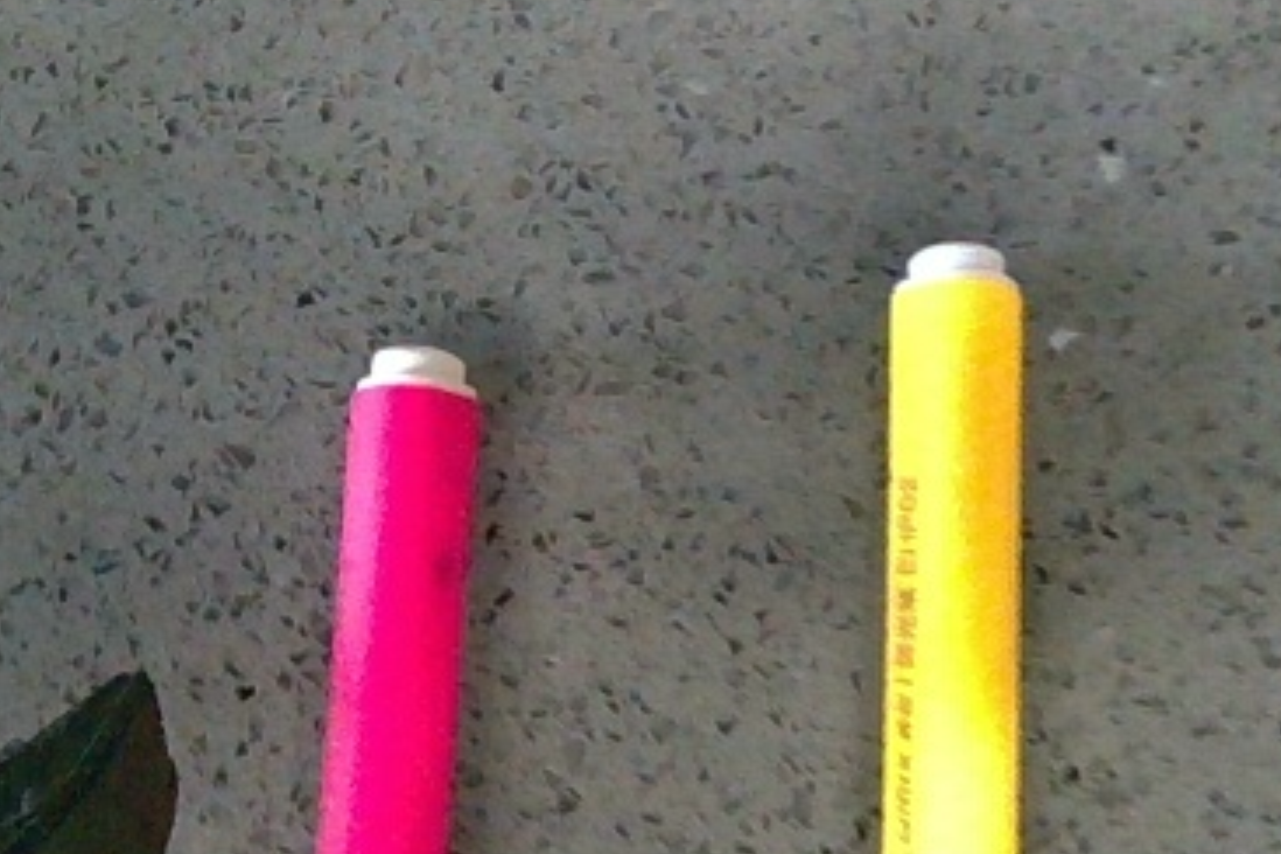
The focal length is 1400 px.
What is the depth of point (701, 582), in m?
0.165
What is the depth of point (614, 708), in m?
0.164
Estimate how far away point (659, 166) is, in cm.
17.4
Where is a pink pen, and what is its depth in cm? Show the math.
Pixel: (414, 418)
Edges: (323, 786), (449, 796)
Apparent size = sqrt((449 - 323)**2 + (796 - 786)**2) = 126 px
Actual size ~ 1.4 cm
Distance = focal length * actual size / apparent size = 1400 * 1.4 / 126 = 15.6 cm
